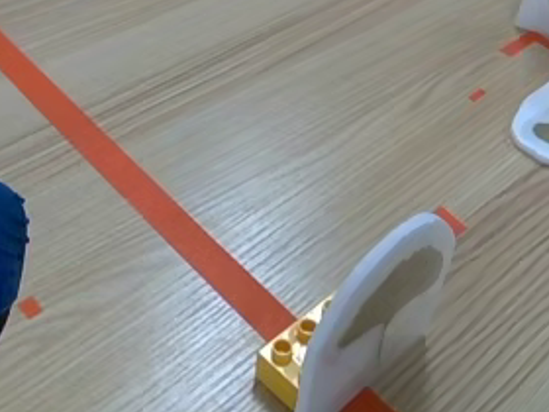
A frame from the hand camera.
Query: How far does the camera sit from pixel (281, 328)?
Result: I'd estimate 0.367 meters.
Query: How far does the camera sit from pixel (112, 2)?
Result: I'd estimate 0.524 meters.
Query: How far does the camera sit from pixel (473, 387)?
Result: I'd estimate 0.358 meters.
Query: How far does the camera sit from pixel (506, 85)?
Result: I'd estimate 0.512 meters.
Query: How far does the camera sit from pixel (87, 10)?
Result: I'd estimate 0.515 meters.
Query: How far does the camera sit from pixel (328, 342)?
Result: I'd estimate 0.287 meters.
